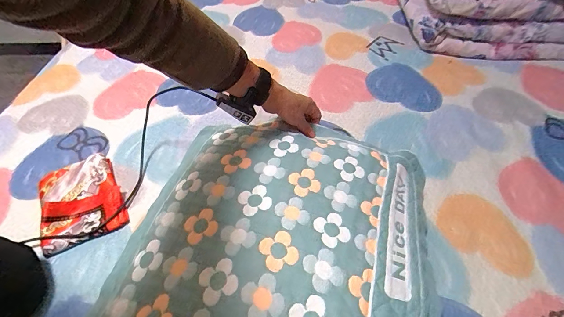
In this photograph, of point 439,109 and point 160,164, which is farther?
point 439,109

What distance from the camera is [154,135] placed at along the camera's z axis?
0.655 m

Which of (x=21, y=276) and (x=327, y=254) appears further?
(x=21, y=276)

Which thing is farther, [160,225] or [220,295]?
[160,225]

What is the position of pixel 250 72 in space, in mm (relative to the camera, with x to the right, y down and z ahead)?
(-47, -127, 435)

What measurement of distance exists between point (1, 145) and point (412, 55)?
103.0cm

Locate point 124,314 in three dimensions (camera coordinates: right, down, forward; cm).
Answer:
(-18.5, 18.4, 34.8)

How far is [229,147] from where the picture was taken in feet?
1.691

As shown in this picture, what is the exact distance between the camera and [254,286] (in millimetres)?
337

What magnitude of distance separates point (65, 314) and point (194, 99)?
1.547 feet

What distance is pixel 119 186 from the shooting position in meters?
0.563

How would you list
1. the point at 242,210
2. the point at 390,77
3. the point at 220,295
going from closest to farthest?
the point at 220,295 → the point at 242,210 → the point at 390,77

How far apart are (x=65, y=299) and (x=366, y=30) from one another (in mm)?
965

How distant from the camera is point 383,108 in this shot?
0.713m

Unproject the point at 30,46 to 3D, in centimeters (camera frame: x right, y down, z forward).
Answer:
(-137.8, -61.4, 162.5)

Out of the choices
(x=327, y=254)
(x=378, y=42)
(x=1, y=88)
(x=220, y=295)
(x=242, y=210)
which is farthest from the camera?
(x=1, y=88)

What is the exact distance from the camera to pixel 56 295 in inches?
17.63

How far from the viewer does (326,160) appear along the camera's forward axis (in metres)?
0.492

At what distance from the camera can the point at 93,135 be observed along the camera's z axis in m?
0.660

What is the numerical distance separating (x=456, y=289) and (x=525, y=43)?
75.9 cm

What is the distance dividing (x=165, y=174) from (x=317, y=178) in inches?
12.34

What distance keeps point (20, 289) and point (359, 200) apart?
1.709 feet

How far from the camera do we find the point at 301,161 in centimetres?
48.5
